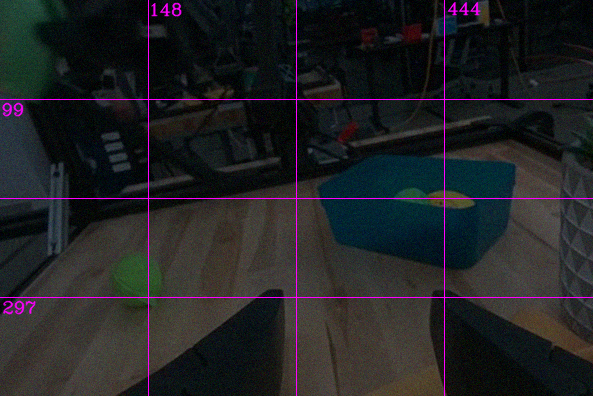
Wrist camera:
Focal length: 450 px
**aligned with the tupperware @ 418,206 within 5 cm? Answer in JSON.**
{"value": false}

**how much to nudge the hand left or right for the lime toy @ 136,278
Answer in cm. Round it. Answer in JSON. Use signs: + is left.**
{"left_cm": 21}

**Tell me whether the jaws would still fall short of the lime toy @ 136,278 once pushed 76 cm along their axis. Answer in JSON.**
{"value": false}

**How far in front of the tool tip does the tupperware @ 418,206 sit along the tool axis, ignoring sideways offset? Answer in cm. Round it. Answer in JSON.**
{"value_cm": 30}

